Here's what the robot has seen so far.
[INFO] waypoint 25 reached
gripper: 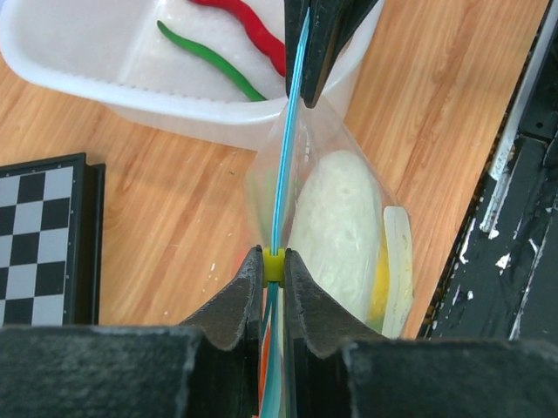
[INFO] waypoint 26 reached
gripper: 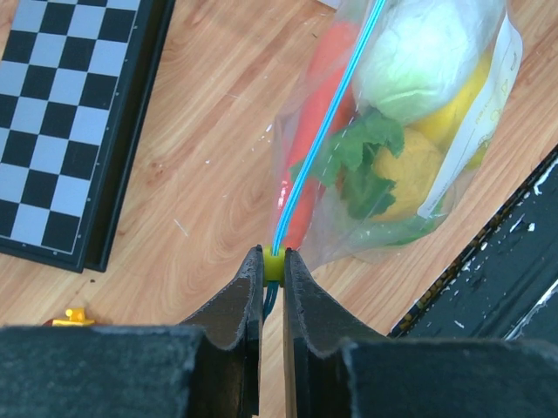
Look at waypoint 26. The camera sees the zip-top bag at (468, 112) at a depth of 8.0 in.
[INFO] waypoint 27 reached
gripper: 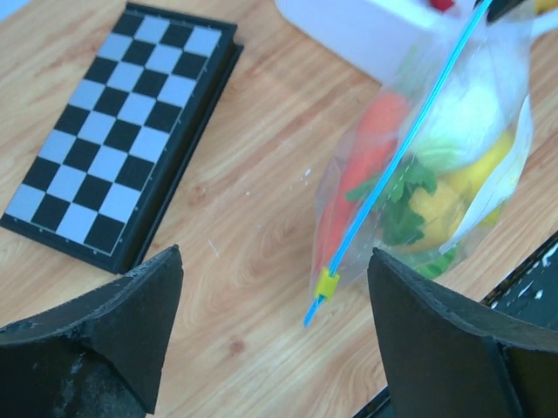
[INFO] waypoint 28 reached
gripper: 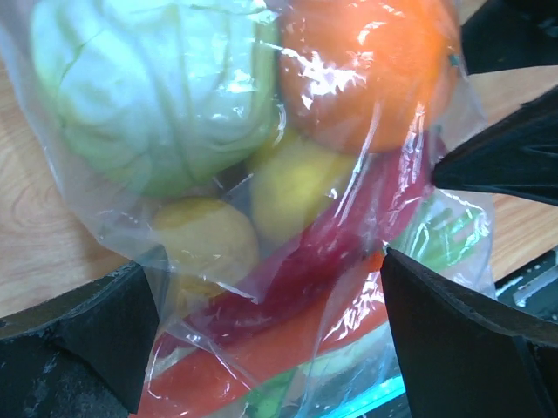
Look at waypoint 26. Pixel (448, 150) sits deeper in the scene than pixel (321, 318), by 4.8 in.
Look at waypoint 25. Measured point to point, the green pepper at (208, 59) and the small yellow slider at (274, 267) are 15.6 in apart.
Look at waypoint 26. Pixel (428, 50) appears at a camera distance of 7.0 in.
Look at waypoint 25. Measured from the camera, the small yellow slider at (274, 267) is 4.7 in away.
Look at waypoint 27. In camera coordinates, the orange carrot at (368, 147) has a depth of 10.1 in.
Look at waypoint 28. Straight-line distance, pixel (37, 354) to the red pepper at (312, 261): 3.6 in.
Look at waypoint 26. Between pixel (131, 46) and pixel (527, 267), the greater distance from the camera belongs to pixel (131, 46).
